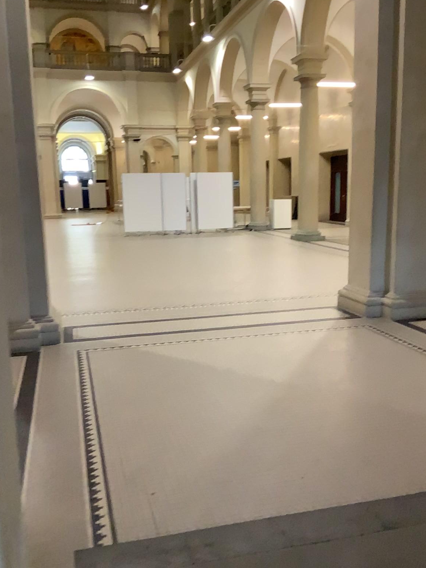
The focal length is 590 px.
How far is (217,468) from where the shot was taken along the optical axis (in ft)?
10.3

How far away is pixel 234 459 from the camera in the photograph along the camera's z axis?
322 centimetres

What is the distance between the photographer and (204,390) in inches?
171

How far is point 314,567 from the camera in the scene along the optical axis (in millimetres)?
2320

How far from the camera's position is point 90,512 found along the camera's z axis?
2.74 meters

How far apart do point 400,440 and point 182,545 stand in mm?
1569

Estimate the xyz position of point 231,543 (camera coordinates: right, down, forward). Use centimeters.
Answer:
(8, 110, 249)

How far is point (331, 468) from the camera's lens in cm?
310

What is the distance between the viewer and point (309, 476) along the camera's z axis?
301cm

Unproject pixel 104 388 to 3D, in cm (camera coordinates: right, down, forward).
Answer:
(-83, 79, 446)

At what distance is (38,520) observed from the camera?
2.68 metres

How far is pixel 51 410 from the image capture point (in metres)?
4.02

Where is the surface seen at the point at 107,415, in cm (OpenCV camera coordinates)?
(-70, 87, 388)
